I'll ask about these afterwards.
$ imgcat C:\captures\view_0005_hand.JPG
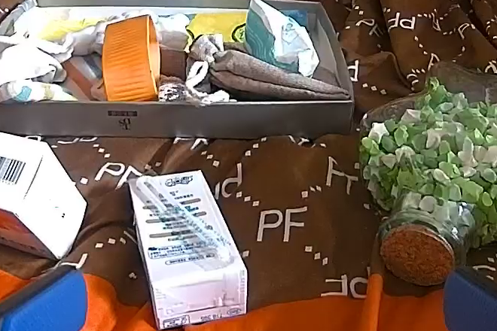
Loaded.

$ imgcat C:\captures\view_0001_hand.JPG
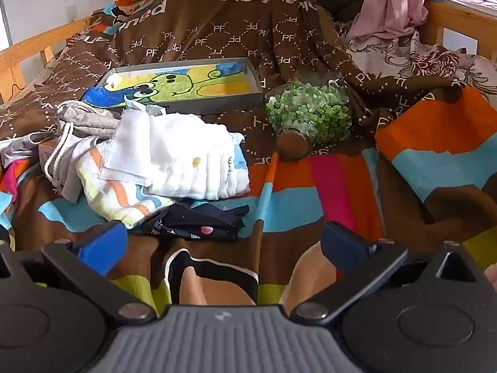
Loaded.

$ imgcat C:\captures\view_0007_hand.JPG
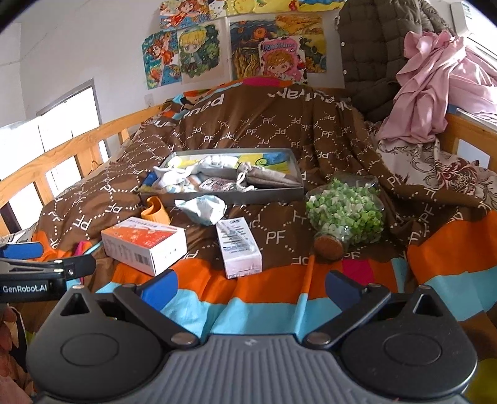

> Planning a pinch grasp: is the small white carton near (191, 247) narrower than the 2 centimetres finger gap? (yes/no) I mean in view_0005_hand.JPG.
no
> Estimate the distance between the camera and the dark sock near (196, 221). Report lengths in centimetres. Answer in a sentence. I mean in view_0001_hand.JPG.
Seen from the camera, the dark sock near (196, 221) lies at a depth of 28.9 centimetres.
